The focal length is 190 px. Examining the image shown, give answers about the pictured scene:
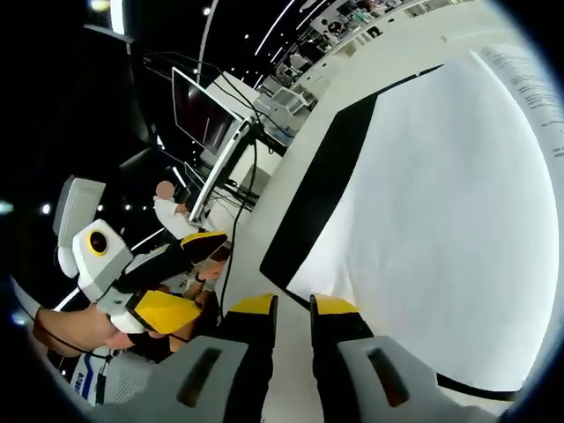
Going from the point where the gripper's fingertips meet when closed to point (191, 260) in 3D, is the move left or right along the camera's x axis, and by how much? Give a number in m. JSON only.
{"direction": "left", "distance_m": 0.101}

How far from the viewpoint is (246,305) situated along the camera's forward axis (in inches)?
3.37

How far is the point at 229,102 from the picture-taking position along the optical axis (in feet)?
11.455

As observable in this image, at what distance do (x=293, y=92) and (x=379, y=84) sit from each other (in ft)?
9.301

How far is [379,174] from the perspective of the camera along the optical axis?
0.489 feet

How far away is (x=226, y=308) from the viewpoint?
0.909 feet

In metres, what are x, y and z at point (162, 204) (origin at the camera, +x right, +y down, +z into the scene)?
(-1.470, -0.122, 1.791)

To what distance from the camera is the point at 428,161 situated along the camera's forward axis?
0.105 meters

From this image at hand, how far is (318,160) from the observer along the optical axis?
27.6cm

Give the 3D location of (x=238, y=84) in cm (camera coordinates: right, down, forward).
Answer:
(-125.6, -321.6, 360.7)

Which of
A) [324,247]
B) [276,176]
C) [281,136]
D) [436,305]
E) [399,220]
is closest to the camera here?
[436,305]

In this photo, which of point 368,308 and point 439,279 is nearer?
point 439,279

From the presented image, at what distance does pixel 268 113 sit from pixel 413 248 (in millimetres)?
3791

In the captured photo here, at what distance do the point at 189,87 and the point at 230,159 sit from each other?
0.707ft

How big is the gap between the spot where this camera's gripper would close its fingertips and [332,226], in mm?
76

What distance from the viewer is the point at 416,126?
130 mm

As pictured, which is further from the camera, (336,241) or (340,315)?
(336,241)

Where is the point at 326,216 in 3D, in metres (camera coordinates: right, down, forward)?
(0.037, 0.001, 0.187)

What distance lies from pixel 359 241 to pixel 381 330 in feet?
0.225

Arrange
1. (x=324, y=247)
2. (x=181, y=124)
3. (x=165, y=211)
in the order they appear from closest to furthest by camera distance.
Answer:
1. (x=324, y=247)
2. (x=181, y=124)
3. (x=165, y=211)

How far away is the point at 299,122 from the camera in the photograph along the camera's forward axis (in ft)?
9.955

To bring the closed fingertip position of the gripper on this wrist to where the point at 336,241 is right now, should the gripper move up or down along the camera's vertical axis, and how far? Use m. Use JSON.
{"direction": "up", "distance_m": 0.040}

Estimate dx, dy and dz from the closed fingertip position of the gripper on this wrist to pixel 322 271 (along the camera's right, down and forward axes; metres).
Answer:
(0.024, -0.015, 0.023)

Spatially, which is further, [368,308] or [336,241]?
[336,241]

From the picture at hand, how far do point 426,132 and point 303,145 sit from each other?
291mm

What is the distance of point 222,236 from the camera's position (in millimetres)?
175

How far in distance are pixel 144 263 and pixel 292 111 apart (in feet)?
10.745
